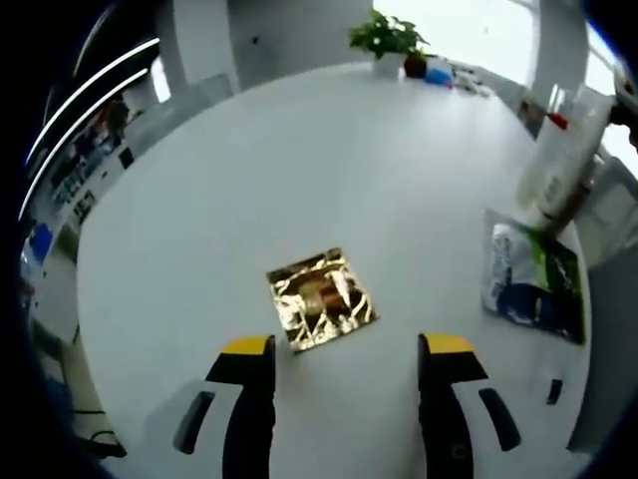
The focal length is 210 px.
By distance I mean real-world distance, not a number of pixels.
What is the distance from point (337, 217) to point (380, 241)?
0.149 feet

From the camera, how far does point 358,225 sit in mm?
181

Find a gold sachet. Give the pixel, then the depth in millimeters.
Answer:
[320, 299], 143 millimeters

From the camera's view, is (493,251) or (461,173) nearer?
(493,251)

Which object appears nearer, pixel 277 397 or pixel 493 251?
pixel 277 397

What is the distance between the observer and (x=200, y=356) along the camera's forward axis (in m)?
0.117

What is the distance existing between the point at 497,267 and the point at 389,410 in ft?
0.459

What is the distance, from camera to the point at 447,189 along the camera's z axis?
205mm

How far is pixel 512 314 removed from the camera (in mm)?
117

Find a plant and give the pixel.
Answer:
(390,36)

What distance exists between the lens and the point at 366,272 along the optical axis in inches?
6.05

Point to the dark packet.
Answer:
[531,283]

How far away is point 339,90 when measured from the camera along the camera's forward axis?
1.649ft

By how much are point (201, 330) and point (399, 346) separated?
0.145 metres

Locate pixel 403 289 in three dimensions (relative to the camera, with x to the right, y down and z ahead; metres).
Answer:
(0.046, 0.031, 0.143)

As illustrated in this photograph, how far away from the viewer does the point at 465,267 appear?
0.149 meters

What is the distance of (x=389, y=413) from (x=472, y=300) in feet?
0.323

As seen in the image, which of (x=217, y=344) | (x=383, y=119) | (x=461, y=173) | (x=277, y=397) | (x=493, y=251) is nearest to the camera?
(x=277, y=397)

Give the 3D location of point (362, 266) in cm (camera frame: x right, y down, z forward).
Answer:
(1.8, 1.6, 15.7)

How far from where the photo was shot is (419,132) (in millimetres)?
295
